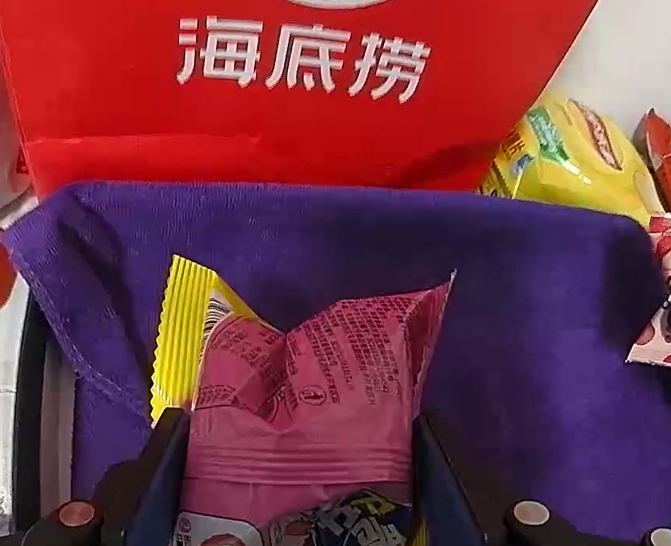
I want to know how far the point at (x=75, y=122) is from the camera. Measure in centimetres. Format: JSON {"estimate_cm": 16.2}
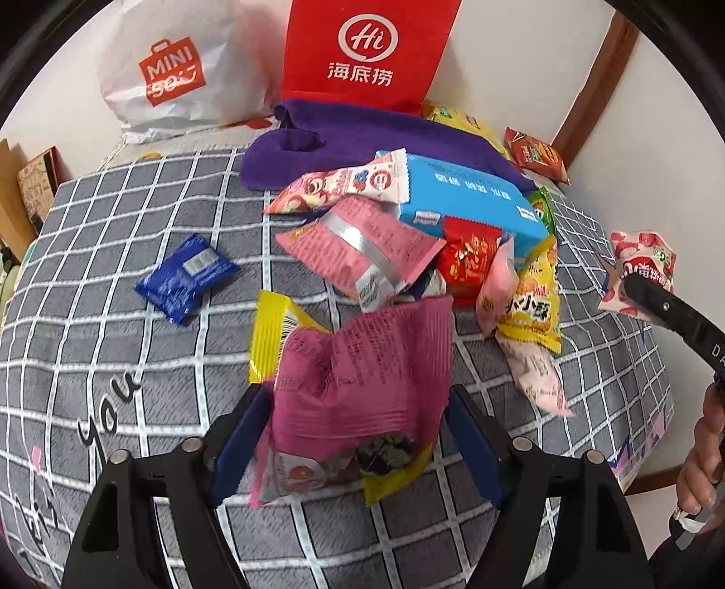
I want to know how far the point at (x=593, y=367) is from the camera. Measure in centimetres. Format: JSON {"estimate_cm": 19.8}
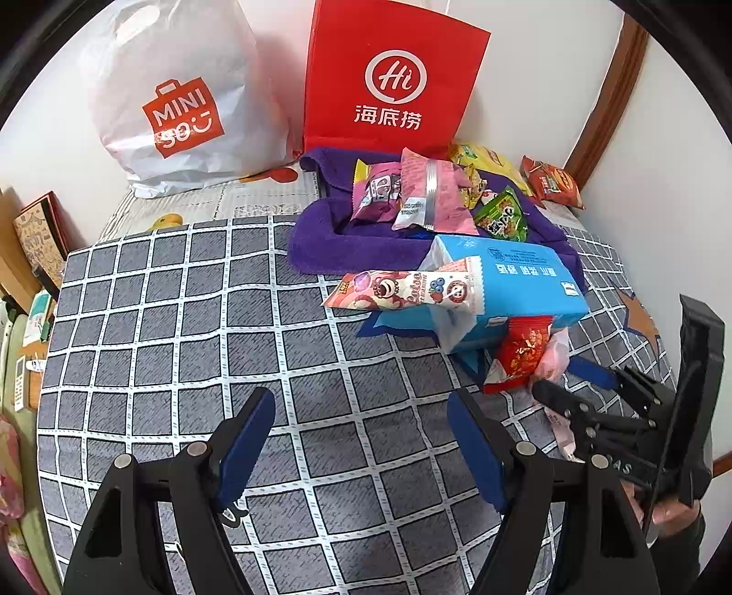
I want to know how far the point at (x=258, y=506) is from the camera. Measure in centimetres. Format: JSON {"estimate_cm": 13.3}
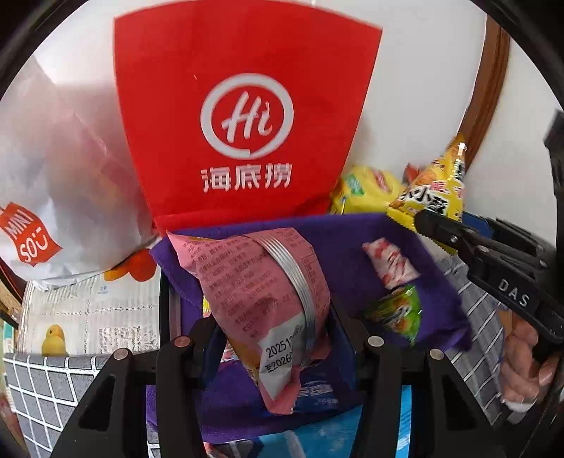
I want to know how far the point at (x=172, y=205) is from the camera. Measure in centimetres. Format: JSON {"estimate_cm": 21.5}
